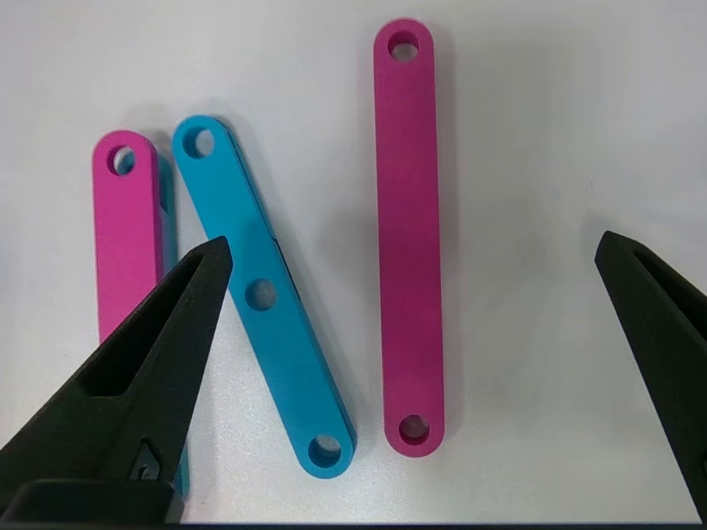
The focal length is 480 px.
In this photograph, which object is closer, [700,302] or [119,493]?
[119,493]

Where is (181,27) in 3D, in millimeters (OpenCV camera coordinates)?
(-56, -77, 158)

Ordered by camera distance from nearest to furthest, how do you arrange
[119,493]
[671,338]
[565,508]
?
[119,493] → [671,338] → [565,508]

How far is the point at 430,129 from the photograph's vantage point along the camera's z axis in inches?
5.41

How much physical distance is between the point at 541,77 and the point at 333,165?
6.7 cm

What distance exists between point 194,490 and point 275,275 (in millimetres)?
75

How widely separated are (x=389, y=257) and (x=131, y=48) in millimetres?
111

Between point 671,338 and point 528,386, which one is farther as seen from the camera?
point 528,386

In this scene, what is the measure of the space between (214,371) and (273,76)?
9.5cm

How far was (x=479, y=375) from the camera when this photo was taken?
140 mm

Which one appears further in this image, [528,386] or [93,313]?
[93,313]

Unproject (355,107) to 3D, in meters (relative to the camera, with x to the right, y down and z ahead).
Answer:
(0.001, -0.049, 0.149)

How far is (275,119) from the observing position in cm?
15.3

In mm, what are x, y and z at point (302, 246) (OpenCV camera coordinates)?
(-16, -6, 150)

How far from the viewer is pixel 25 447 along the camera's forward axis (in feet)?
0.23

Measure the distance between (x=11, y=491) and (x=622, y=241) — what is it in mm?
126

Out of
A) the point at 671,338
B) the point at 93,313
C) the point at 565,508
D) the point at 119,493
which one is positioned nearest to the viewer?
the point at 119,493

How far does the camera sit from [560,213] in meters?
0.14

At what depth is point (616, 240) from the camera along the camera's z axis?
0.372 ft

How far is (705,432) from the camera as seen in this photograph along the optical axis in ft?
0.26

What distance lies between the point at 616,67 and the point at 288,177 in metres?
0.10

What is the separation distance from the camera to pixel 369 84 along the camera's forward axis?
148 millimetres

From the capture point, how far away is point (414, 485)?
0.14 m
